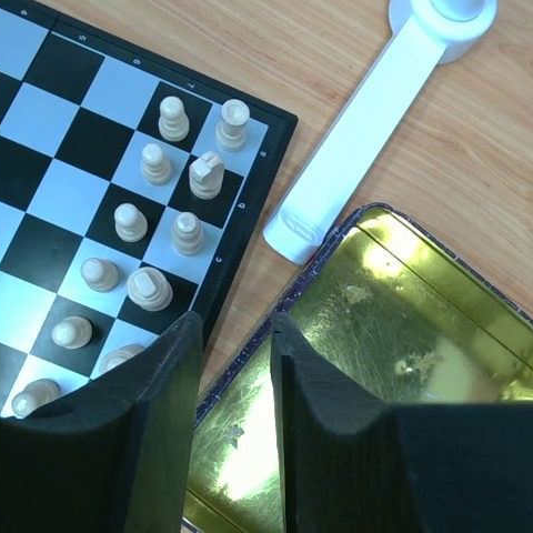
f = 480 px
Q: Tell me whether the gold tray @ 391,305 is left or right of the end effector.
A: right
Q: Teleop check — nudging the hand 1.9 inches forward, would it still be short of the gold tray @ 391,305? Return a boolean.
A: true
